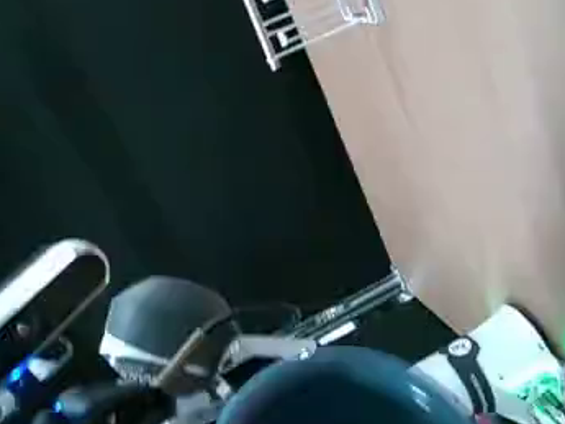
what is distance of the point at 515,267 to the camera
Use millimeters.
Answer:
Roughly 979 mm
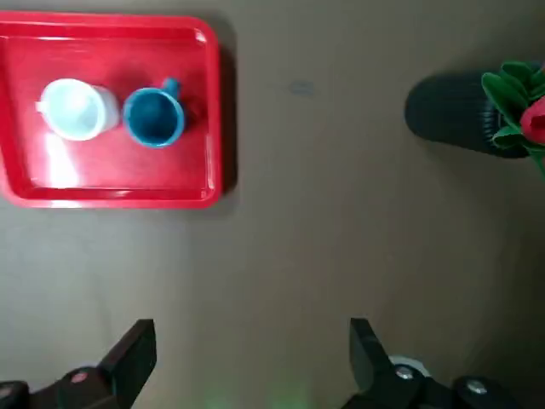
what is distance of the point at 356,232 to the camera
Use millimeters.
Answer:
Roughly 560 mm
